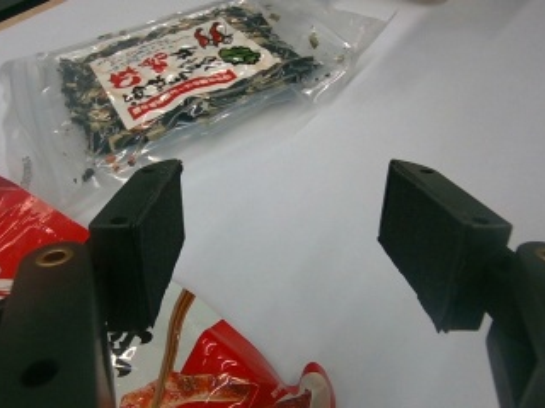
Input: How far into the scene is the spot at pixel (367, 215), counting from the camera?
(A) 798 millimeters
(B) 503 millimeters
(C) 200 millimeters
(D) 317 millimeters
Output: C
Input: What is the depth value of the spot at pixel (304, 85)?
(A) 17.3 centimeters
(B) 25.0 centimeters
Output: B
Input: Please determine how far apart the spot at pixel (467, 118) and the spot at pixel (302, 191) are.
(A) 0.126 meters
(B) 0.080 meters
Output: A
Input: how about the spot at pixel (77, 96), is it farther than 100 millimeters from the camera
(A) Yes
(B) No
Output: A
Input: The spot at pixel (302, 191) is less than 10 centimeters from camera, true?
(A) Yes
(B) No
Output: B
